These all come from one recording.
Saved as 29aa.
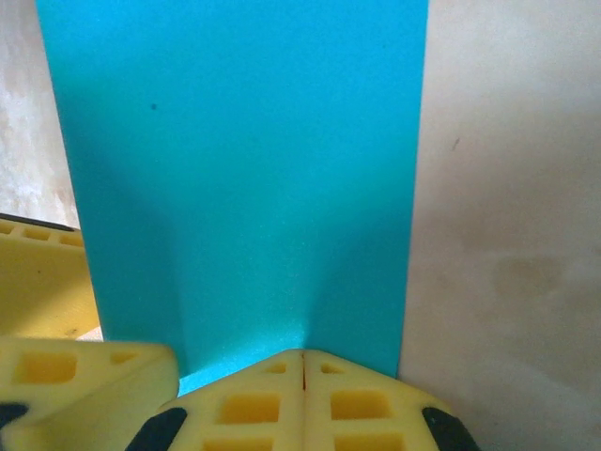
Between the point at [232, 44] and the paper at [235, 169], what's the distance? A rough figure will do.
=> 1 inch.
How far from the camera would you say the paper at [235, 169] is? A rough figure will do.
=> 3 inches.
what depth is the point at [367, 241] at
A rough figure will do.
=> 3 inches.
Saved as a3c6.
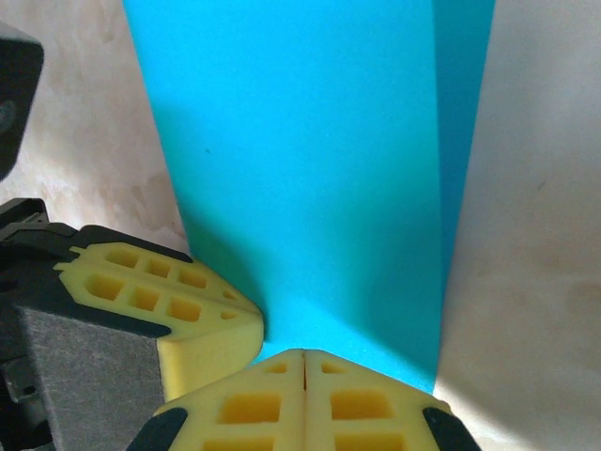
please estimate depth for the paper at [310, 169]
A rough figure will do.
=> 4 inches.
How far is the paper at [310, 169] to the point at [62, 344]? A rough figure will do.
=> 3 inches.
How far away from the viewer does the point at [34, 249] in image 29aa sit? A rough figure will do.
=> 5 inches.
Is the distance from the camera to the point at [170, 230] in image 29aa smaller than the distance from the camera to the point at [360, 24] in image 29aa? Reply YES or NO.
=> NO.
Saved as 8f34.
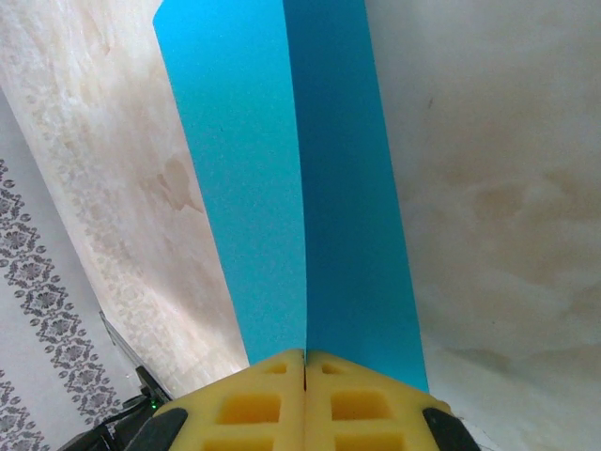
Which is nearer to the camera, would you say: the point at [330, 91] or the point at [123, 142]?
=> The point at [330, 91].
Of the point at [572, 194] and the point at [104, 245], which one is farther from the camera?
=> The point at [104, 245].
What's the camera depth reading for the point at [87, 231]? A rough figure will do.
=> 18 inches.
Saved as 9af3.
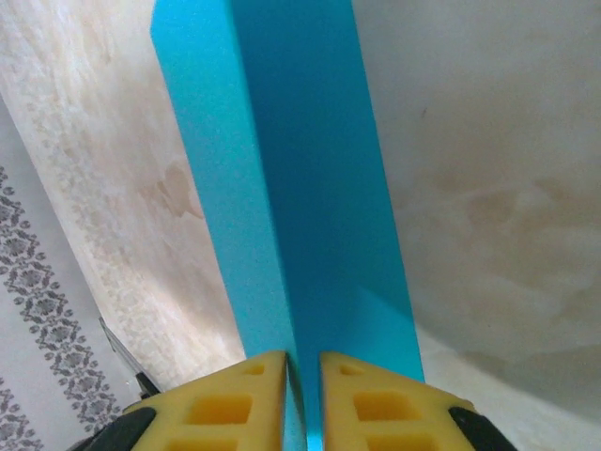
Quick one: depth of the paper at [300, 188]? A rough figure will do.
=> 3 inches.
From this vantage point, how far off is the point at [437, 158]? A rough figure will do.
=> 3 inches.
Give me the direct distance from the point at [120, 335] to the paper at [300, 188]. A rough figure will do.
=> 24 inches.
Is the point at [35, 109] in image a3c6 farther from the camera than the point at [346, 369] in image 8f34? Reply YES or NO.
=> YES.
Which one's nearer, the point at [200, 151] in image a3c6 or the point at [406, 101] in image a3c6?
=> The point at [406, 101] in image a3c6.
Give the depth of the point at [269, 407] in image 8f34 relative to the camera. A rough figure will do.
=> 3 inches.
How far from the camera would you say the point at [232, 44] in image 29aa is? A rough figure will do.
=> 3 inches.
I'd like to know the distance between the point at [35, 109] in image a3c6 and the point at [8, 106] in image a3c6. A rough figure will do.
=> 7 inches.
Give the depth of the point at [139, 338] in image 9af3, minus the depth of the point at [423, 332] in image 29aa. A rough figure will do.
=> 15 inches.
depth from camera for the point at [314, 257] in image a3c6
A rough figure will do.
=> 4 inches.
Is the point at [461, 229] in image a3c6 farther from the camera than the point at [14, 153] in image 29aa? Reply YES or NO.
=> NO.
